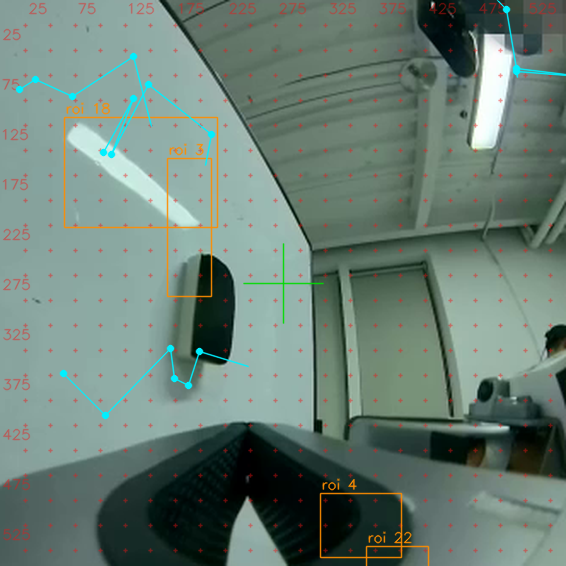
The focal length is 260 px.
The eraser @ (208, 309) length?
Around 4.3 in.

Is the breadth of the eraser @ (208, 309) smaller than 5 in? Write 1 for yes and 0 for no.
1

